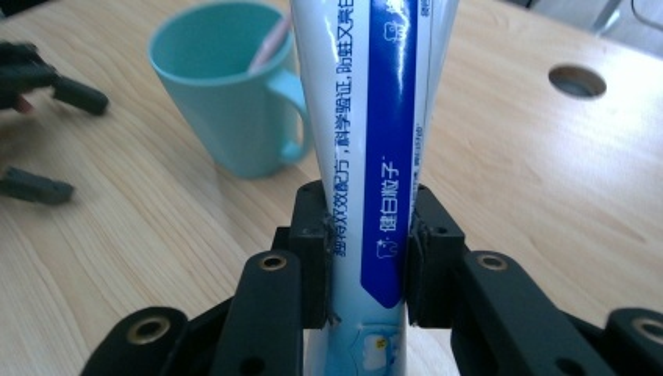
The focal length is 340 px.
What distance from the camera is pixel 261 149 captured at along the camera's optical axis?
0.234m

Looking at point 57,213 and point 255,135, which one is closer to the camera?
point 255,135

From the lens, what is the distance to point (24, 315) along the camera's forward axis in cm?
21.6

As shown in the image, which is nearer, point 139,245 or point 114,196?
point 139,245

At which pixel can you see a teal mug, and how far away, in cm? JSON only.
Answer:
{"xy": [227, 94], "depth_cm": 18.5}

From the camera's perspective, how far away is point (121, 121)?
1.016ft

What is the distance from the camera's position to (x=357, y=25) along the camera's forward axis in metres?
0.072

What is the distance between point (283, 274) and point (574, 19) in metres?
1.807

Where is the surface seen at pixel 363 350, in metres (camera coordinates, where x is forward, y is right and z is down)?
(0.082, 0.008, 0.040)

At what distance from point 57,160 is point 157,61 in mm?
161

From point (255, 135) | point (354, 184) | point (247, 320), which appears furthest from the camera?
point (255, 135)

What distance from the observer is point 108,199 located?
26.3cm

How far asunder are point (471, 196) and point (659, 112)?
197 mm

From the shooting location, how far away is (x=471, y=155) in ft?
0.896

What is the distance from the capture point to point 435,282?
75mm

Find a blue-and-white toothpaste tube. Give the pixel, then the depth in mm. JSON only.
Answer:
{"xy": [374, 133], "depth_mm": 76}

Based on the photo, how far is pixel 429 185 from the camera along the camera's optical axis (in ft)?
0.850

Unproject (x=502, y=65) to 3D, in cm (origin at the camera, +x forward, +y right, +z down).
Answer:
(33.4, 17.0, -12.1)

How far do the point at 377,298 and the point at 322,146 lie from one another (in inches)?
1.51
